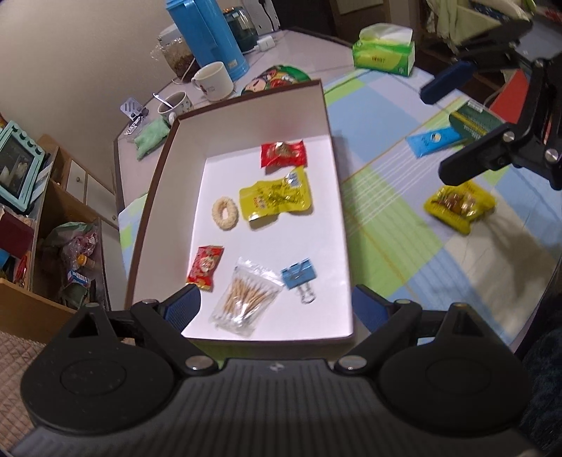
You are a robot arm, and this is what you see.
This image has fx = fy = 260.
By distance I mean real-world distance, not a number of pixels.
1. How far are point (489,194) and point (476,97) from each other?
About 1.690 m
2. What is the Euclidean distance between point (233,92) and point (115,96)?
About 0.856 m
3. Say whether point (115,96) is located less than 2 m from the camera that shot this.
Yes
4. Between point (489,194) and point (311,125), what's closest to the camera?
Point (489,194)
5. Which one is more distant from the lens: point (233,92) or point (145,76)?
Point (145,76)
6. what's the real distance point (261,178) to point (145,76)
About 1.108 m
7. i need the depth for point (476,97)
About 1.272 m
